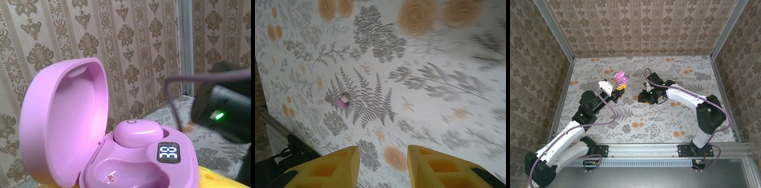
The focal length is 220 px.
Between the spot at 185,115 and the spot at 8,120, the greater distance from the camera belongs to the spot at 185,115.
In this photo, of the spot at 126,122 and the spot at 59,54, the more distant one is the spot at 59,54.
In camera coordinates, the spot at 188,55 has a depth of 89.4 cm.
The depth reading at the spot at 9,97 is 53.8 cm.
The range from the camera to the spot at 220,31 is 77.2 cm.
